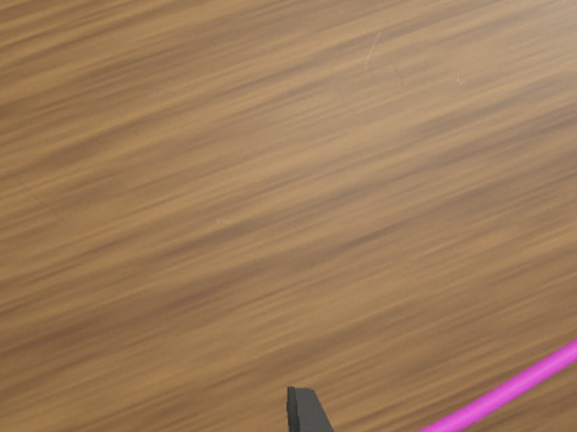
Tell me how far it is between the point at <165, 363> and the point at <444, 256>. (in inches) 3.2 in
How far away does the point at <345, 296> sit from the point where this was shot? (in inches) 7.1 in
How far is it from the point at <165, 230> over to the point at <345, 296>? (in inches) 2.0 in
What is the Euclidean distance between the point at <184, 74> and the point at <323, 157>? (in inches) 1.8 in
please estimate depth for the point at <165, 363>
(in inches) 6.7 in
